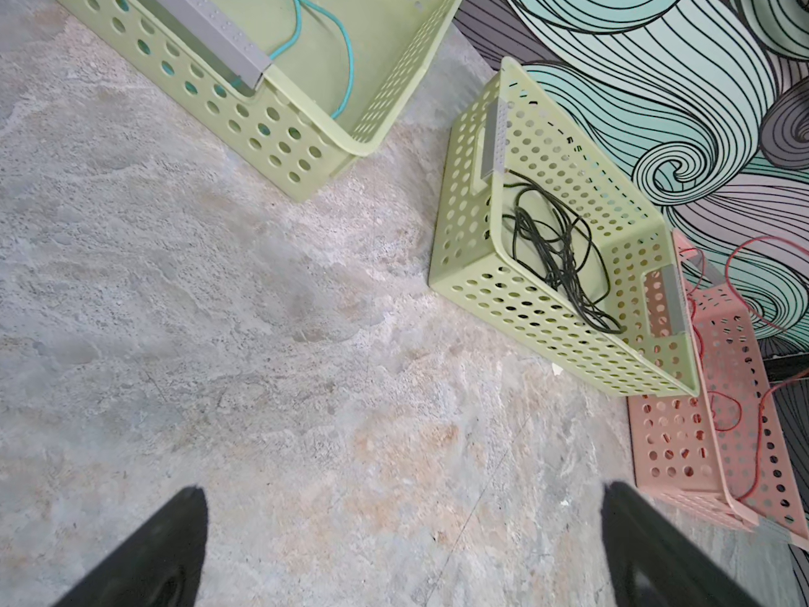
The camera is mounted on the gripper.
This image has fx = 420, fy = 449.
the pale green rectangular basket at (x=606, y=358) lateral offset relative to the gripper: Right by 18.1 cm.
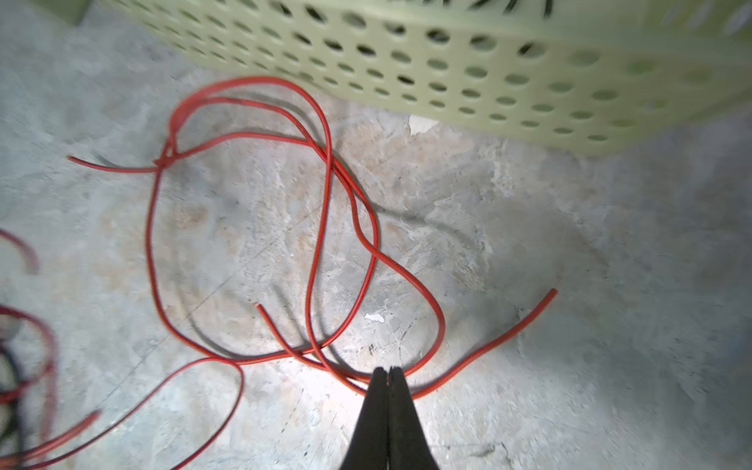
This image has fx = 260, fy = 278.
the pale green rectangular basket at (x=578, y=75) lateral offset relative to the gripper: Right by 6.9 cm.
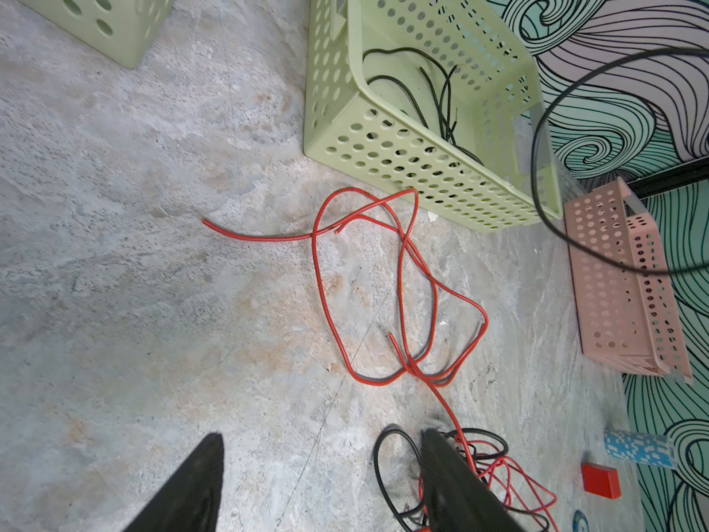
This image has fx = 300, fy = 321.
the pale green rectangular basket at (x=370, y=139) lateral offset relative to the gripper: Right by 3.6 cm.
